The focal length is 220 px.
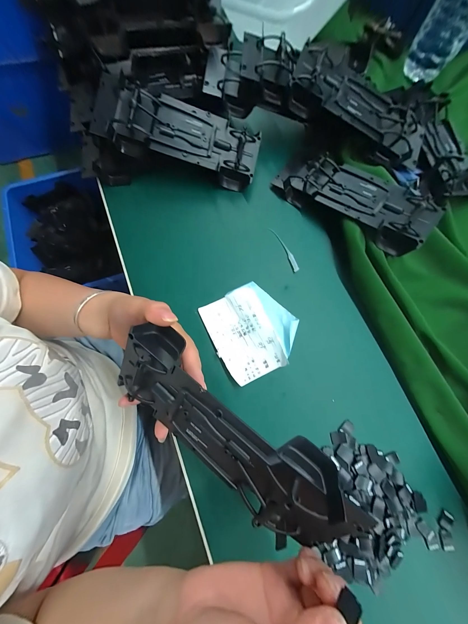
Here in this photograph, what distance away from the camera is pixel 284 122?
0.917ft

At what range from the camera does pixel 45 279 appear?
29.0 cm

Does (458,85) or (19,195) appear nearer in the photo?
(458,85)

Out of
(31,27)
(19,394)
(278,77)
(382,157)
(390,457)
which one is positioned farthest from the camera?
(31,27)

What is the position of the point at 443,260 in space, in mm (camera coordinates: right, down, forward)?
(252, -62, 268)

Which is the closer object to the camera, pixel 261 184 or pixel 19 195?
pixel 261 184

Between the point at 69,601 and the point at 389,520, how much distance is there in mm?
284

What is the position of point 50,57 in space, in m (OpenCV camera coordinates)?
(-0.592, -0.817, 0.714)

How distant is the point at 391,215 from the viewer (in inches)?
9.76

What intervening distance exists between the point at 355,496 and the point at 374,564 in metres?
0.056

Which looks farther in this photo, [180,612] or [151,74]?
[151,74]

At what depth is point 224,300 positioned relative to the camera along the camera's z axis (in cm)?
26.2

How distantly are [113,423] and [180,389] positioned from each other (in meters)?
0.227

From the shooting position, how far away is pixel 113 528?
12.95 inches

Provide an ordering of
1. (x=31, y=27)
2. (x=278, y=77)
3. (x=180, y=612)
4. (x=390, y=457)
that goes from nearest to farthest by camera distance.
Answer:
(x=180, y=612) → (x=390, y=457) → (x=278, y=77) → (x=31, y=27)

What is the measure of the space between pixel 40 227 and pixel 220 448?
98.5 cm

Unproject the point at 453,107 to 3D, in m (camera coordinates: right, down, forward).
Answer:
(0.320, -0.298, 0.323)

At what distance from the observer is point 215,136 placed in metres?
0.277

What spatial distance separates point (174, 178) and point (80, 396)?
11.12 inches

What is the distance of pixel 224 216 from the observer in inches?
12.55

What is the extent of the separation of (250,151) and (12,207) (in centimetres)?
98.8

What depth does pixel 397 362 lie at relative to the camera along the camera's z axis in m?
0.240

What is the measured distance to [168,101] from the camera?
0.852ft
